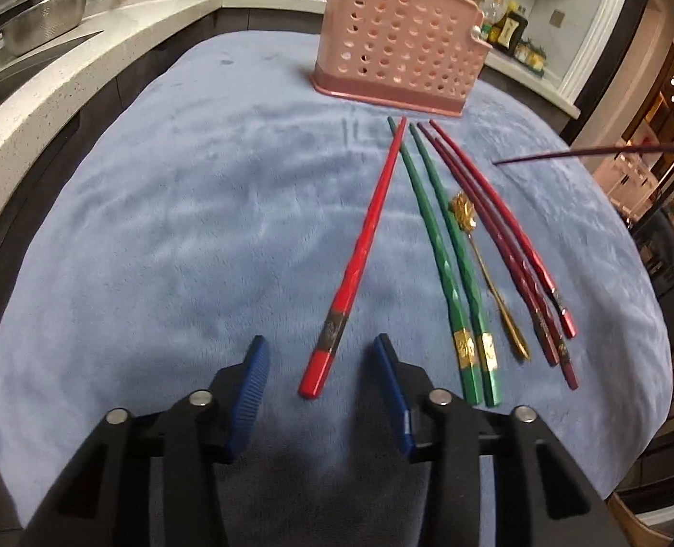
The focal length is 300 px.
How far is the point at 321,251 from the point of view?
15.1cm

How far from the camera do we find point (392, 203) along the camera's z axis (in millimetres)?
184

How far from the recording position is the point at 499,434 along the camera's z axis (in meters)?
0.068

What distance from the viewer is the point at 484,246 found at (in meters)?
0.187

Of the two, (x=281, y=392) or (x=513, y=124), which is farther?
(x=513, y=124)

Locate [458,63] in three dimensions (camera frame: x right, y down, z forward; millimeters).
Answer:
(136, -225, 239)

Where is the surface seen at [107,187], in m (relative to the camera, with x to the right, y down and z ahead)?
(-0.145, -0.054, 0.141)

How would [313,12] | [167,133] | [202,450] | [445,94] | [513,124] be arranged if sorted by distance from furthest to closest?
[313,12]
[513,124]
[445,94]
[167,133]
[202,450]

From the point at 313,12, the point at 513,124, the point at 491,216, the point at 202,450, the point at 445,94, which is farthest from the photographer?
the point at 313,12

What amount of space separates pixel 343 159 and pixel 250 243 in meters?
0.097

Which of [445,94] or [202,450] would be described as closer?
[202,450]

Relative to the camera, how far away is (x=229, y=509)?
83mm

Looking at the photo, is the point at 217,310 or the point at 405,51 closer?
the point at 217,310

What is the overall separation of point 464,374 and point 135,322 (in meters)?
0.158

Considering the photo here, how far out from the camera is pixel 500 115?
1.150 feet

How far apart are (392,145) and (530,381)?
0.199 meters

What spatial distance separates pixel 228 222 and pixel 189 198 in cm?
3.1

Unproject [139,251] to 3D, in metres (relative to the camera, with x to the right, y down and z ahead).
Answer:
(-0.099, -0.010, 0.124)

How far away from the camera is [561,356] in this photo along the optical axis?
15.1 centimetres

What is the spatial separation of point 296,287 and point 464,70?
30.6cm

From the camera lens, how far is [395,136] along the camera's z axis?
22.8 centimetres

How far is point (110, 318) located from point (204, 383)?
0.055 metres

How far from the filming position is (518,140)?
1.020 ft
